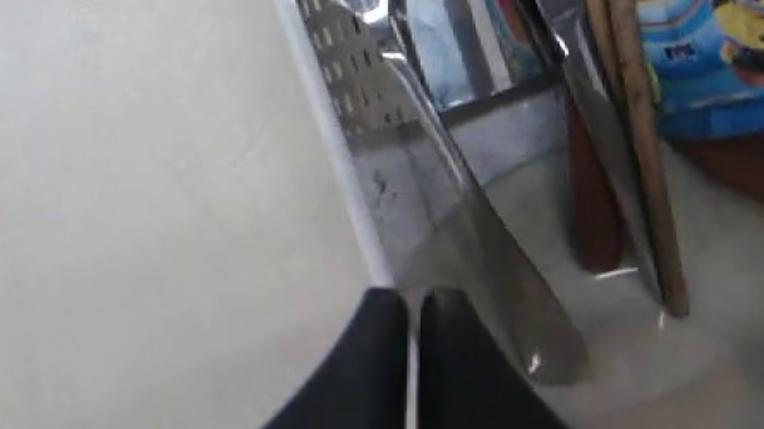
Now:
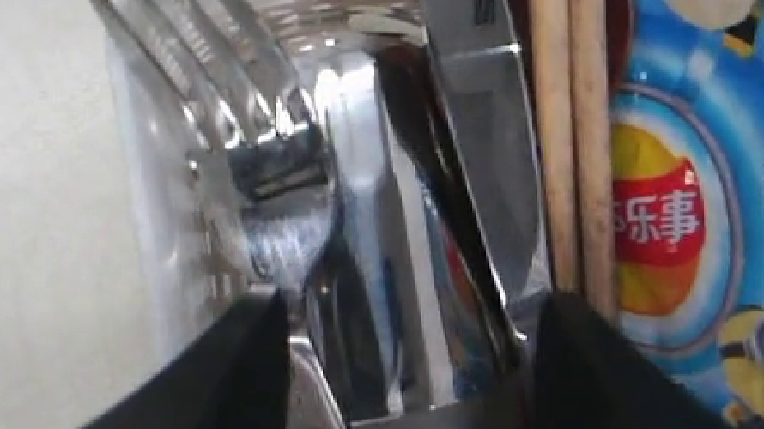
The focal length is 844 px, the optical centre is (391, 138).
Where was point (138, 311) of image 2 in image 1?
[258, 87]
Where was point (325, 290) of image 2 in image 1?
[400, 15]
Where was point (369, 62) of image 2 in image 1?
out of view
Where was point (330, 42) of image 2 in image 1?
out of view
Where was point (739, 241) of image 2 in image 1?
out of view
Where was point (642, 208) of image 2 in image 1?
out of view
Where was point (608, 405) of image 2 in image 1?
on the gripper
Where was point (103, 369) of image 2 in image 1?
[241, 135]
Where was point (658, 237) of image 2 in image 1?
out of view
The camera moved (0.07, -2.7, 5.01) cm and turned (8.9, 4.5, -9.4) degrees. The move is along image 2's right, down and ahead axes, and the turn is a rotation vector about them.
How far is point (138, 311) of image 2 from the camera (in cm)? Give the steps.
Match in image 1: (258, 87)
Lens distortion: small
With the camera's turn undone = (258, 87) rotated by (-8.9, -4.5, 9.4) degrees = (189, 191)
Parallax in y = 191 - 311 = -120 px
Pixels from centre = 191 - 138 = 53 px
Depth = (focal length * move down - pixels from centre * move ahead) / parallax = (844 * (-2.7) - 53 * 5.01) / (-120) = (-2278.8 - 265.53) / (-120) = -2544.33 / (-120) = 21.2 cm
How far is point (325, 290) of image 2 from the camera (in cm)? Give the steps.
Match in image 1: (400, 15)
Lens distortion: small
With the camera's turn undone = (400, 15) rotated by (-8.9, -4.5, 9.4) degrees = (343, 144)
Parallax in y = 144 - 290 = -146 px
Pixels from centre = 144 - 138 = 6 px
Depth = (focal length * move down - pixels from centre * move ahead) / parallax = (844 * (-2.7) - 6 * 5.01) / (-146) = (-2278.8 - 30.06) / (-146) = -2308.86 / (-146) = 15.8 cm
